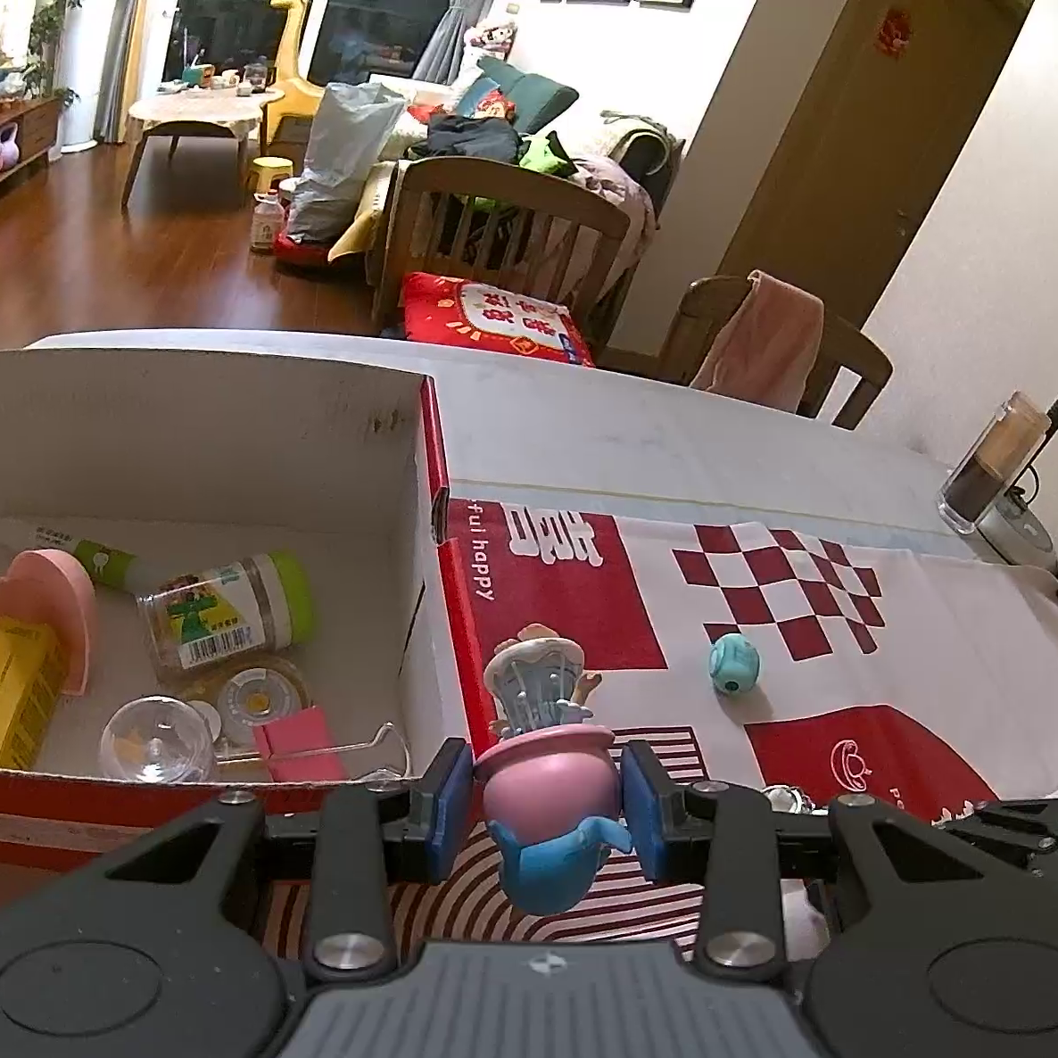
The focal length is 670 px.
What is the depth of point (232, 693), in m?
0.268
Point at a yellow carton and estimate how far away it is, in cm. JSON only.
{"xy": [0, 723], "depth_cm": 19.9}
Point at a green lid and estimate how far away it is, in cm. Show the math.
Position in the image: (293, 577)
Edge pixels: (284, 551), (306, 639)
Size in pixels = √((306 - 284)² + (639 - 551)²) = 91 px
True size ≈ 4.1 cm
Depth = focal length × true size / size in pixels = 670 × 4.1 / 91 = 30.2 cm
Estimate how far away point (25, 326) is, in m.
1.544
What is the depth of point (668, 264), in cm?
204.4
